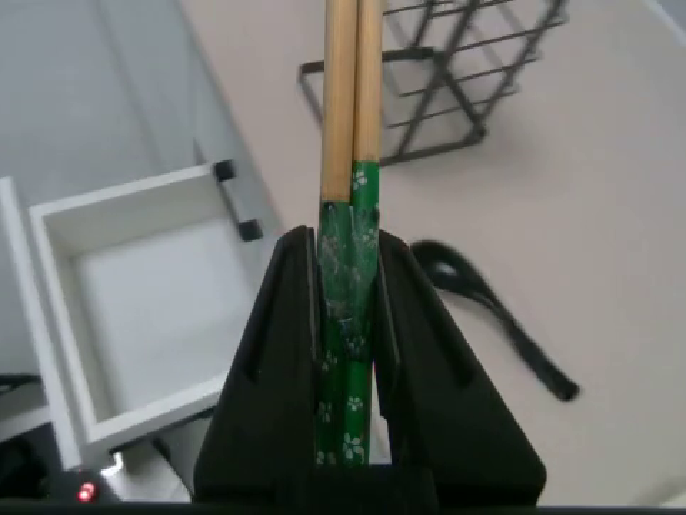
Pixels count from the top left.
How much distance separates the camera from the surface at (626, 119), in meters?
0.594 meters
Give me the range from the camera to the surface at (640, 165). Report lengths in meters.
0.561 meters
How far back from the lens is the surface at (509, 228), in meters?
0.450 meters
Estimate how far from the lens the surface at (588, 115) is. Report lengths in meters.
0.572 meters
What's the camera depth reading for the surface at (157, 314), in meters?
0.693 meters
